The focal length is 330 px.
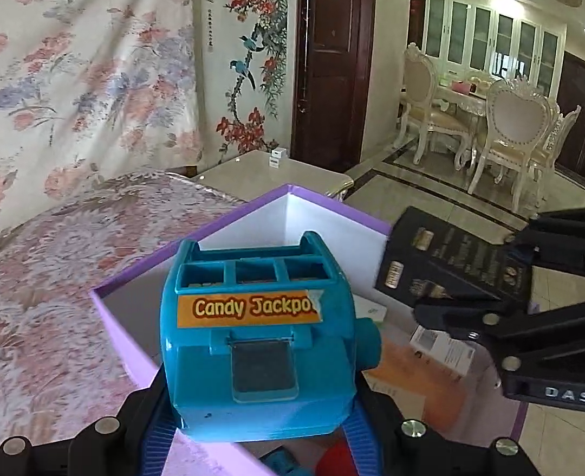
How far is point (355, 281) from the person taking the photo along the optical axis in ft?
1.203

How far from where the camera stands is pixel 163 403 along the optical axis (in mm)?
76

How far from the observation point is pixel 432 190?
238.1 centimetres

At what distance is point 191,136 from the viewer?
104.2 centimetres

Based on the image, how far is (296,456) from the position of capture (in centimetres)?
22.7

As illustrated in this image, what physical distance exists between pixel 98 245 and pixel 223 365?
0.455m

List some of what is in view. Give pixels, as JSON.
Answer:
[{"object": "purple box", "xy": [221, 460]}]

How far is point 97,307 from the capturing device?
0.681 ft

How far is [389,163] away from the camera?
271.4 cm

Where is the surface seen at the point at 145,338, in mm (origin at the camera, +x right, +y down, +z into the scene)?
(-133, 89, 273)

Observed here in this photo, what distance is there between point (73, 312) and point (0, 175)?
0.524m

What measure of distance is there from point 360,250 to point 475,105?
2883 millimetres

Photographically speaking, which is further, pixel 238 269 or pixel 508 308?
pixel 508 308

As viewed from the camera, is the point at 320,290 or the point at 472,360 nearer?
the point at 320,290

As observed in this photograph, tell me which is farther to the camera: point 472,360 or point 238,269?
point 472,360

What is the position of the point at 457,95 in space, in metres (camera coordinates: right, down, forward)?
(1.503, -1.311, 2.571)

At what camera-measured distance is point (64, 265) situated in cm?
39.8

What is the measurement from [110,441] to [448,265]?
15.0cm
